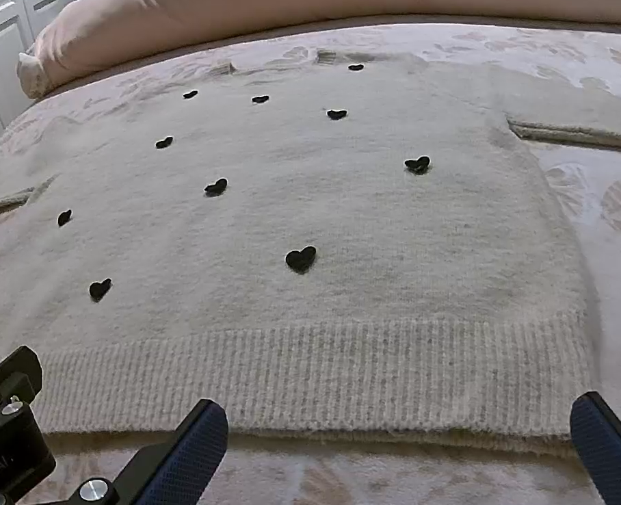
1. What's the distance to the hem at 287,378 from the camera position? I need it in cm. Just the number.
21.2
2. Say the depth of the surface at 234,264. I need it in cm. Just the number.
28.2
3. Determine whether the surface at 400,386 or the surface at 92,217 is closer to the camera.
surface at 400,386
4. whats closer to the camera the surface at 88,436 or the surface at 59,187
surface at 88,436
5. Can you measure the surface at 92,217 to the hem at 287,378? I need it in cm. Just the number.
26.6
